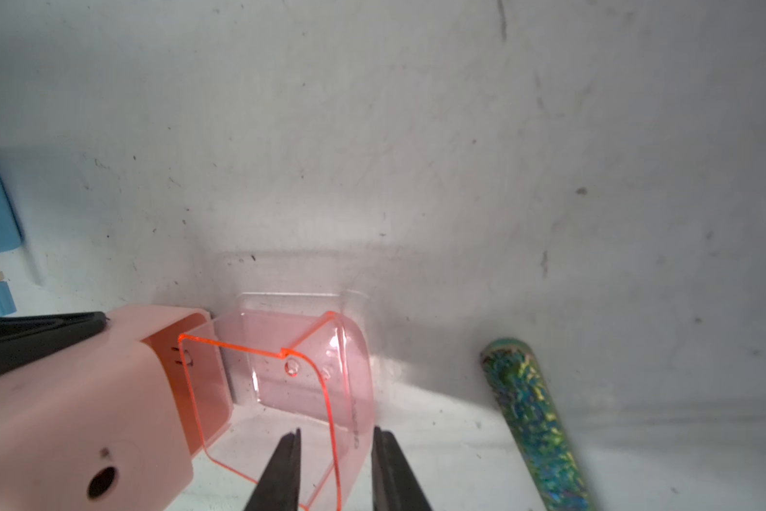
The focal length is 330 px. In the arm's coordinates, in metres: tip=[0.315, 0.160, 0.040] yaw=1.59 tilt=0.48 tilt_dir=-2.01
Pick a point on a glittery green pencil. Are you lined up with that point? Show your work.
Glittery green pencil: pixel (539, 427)
Where the gripper would land: (369, 396)
Error right in the picture ≈ 0.052 m
Error up in the picture ≈ 0.008 m (as if seen from straight overhead; perspective puts the point's pixel below the landing spot)
Picture right, in the arm's axes = (cos(yaw), sin(yaw)) = (cos(1.59), sin(1.59)) = (-0.019, 1.000)
Picture up, in the arm's axes = (-sin(yaw), cos(yaw)) = (-1.000, -0.019)
Move = error right * picture right + error up * picture up = 0.052 * (-0.019, 1.000) + 0.008 * (-1.000, -0.019) = (-0.009, 0.052) m
Goal = tip + move = (0.315, 0.160) + (-0.009, 0.052) = (0.306, 0.212) m
Length of the move = sqrt((-0.009)^2 + 0.052^2) = 0.053 m
Lined up (within 0.02 m)? 0.053 >= 0.02, so no
